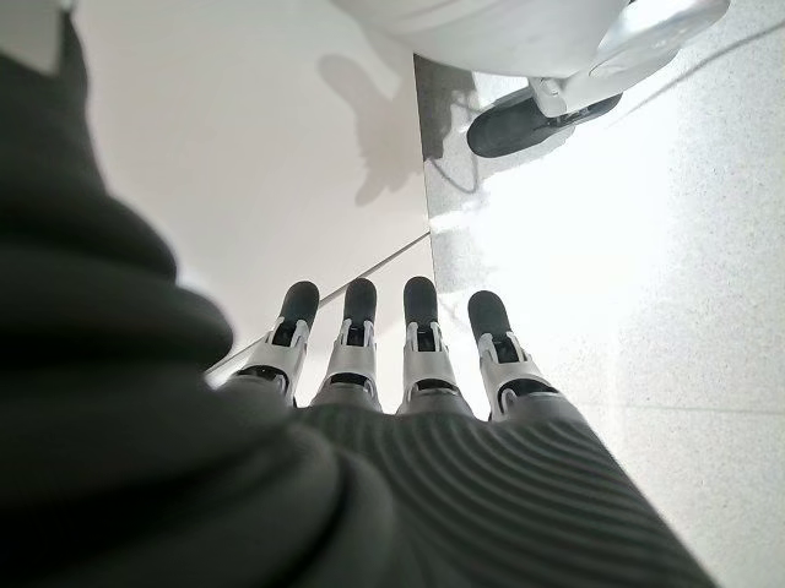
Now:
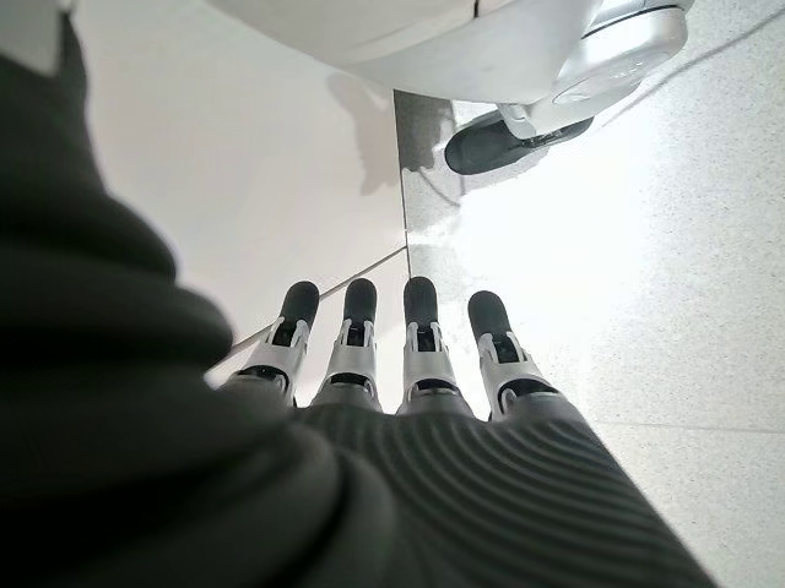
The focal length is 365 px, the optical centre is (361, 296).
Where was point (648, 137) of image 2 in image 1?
[679, 113]
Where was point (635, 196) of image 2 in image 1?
[666, 174]
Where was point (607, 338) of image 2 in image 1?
[636, 321]
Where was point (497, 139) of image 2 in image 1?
[521, 119]
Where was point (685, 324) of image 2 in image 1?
[717, 305]
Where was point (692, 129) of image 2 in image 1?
[724, 103]
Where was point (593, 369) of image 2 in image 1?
[621, 353]
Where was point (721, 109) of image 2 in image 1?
[754, 82]
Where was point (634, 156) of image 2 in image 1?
[665, 132]
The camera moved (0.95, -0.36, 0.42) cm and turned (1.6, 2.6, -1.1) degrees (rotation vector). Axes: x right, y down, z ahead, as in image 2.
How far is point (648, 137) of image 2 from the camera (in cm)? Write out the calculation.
In image 1: (679, 113)
Lens distortion: small
Corrected for the turn = (679, 113) rotated by (-1.6, -2.6, 1.1) degrees = (650, 138)
Parallax in x = 650 − 648 = 2 px, too small to triangulate
Depth ≈ 45.6 cm
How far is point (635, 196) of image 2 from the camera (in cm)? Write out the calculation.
In image 1: (666, 174)
Lens distortion: small
Corrected for the turn = (666, 174) rotated by (-1.6, -2.6, 1.1) degrees = (639, 195)
Parallax in x = 639 − 635 = 4 px, too small to triangulate
Depth ≈ 47.5 cm
